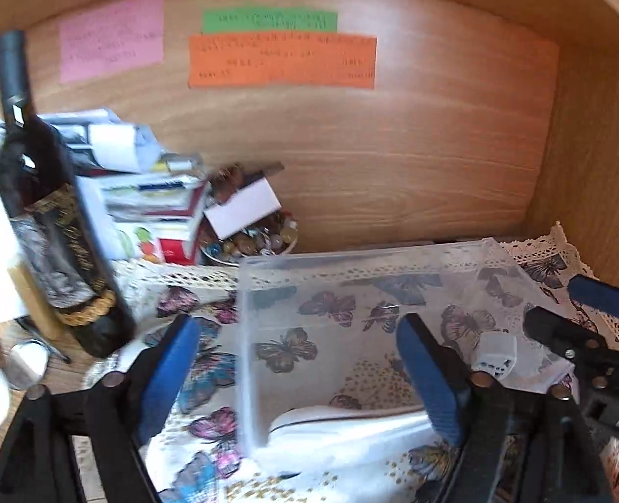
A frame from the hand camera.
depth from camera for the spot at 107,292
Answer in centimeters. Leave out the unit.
21.7

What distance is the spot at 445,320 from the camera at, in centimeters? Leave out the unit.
28.5

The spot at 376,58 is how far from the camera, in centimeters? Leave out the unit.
28.3

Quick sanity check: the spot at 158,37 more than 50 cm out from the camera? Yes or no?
No

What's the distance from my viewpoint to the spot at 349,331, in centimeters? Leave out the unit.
27.5

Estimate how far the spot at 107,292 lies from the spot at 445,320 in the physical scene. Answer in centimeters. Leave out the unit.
32.2

